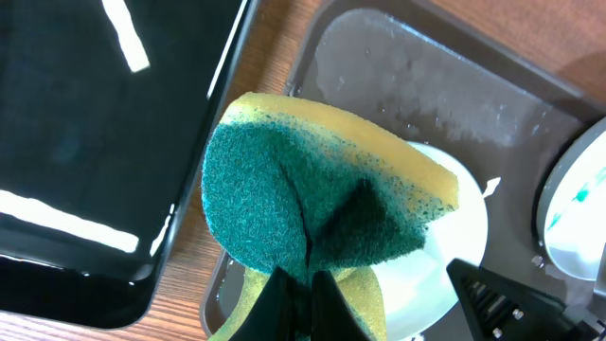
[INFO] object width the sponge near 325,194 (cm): 7
